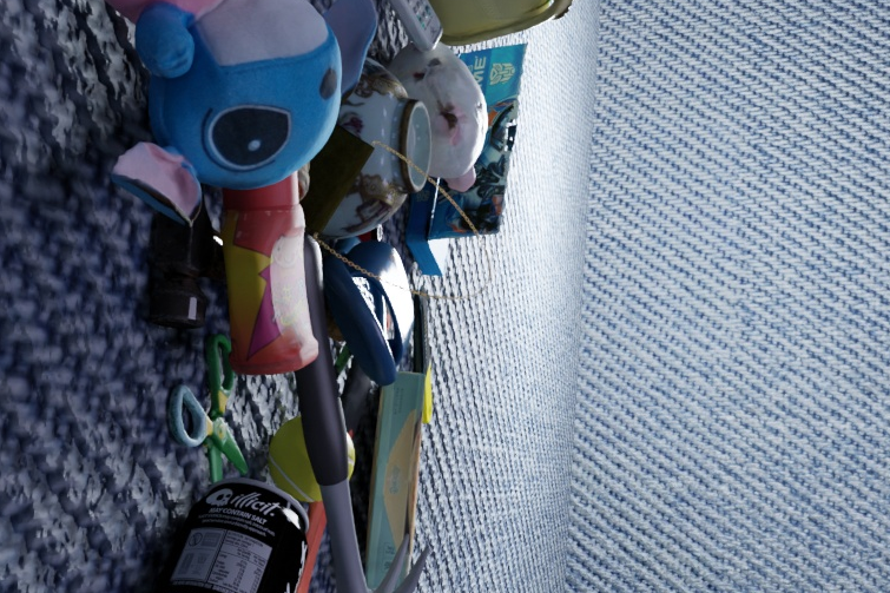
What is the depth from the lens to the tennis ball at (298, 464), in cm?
81.1
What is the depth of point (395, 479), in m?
1.005
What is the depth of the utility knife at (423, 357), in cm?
120.2
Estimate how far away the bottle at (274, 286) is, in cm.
65.5
